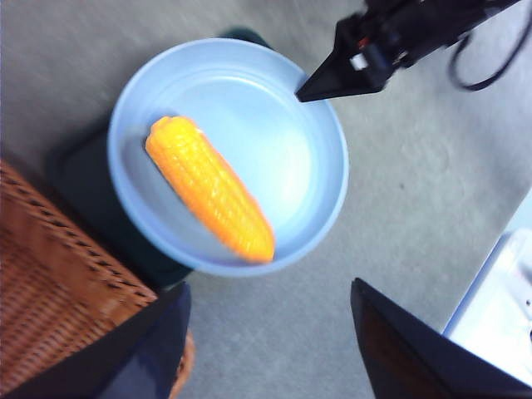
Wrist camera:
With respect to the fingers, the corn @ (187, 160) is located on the left.
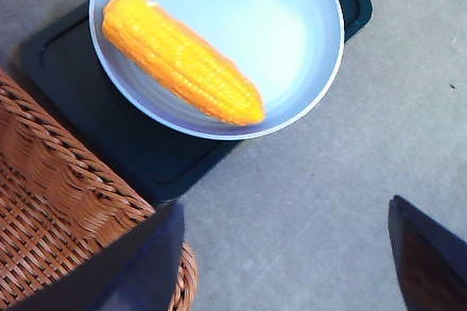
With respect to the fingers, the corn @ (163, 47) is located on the left.
